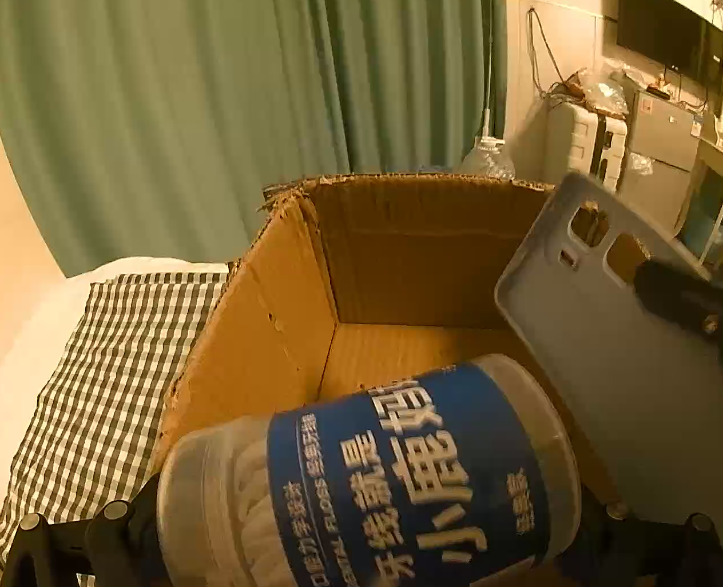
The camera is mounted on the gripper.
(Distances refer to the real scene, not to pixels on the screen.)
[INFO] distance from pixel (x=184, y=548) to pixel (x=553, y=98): 72.4 inches
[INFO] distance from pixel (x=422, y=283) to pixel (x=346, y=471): 8.6 inches
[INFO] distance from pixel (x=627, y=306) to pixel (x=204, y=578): 5.9 inches
